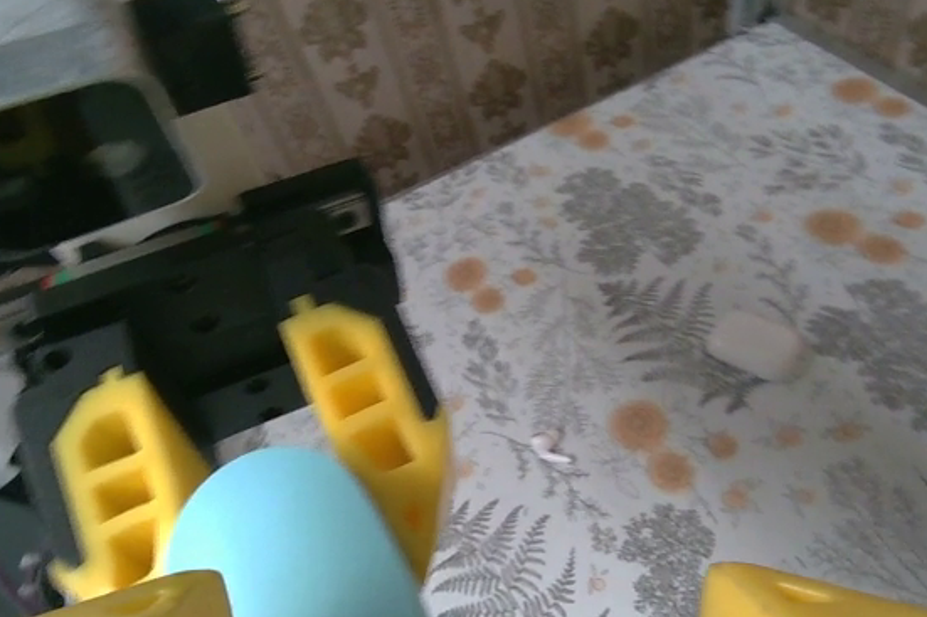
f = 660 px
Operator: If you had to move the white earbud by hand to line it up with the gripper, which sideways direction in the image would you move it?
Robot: left
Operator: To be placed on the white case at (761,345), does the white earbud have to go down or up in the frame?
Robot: up
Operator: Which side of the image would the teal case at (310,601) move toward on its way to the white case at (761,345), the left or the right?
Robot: right
